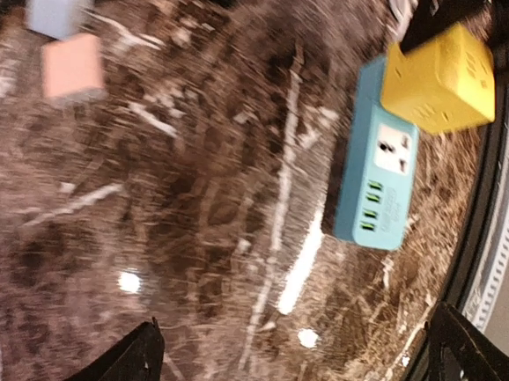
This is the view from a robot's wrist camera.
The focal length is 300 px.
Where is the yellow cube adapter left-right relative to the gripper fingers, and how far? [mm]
91 mm right

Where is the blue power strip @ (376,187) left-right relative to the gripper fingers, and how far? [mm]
74 mm right

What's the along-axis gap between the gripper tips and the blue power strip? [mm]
137 mm

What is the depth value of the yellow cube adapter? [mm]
151 mm

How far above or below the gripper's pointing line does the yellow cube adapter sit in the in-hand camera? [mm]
75 mm up

